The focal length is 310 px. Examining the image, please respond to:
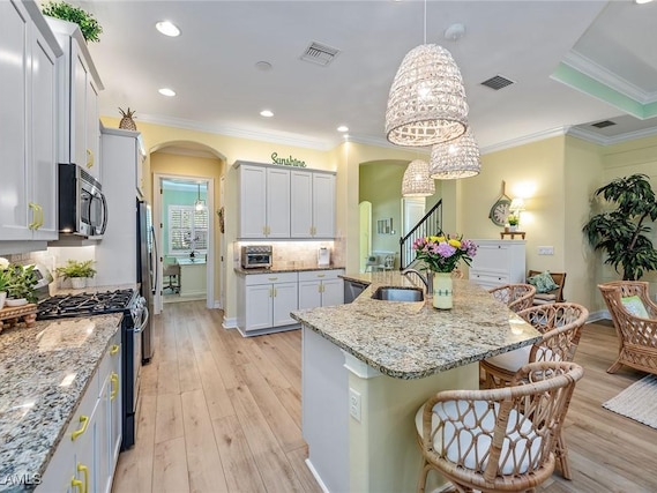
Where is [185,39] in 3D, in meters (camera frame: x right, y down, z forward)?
(-1.22, -1.76, 2.64)

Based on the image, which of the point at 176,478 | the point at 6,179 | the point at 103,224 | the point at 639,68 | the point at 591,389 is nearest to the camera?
the point at 6,179

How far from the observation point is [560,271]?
15.1 feet

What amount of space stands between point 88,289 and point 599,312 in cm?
722

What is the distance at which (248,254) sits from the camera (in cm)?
462

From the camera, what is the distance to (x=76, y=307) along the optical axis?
1964mm

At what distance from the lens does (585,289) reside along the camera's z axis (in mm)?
4980

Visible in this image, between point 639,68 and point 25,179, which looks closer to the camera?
point 25,179

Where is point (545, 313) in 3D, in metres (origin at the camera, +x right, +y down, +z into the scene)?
(1.63, 0.50, 2.30)

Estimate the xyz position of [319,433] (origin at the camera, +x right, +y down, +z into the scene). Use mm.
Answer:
(-52, 1056, 1739)

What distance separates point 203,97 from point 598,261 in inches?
261

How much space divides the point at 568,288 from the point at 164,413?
5556mm

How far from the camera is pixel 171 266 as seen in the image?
7.50m

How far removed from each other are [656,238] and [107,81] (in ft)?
25.5

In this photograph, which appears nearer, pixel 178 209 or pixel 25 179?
pixel 25 179

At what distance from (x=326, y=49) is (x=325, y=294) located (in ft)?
10.8

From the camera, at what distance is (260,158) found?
196 inches

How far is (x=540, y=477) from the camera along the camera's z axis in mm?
1096

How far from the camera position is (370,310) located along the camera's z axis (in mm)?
1977

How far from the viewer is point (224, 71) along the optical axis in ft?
10.3

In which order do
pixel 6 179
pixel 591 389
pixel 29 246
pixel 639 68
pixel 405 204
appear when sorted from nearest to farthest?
1. pixel 6 179
2. pixel 29 246
3. pixel 591 389
4. pixel 639 68
5. pixel 405 204

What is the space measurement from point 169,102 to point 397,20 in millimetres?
2889

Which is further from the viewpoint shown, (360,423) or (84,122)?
(84,122)
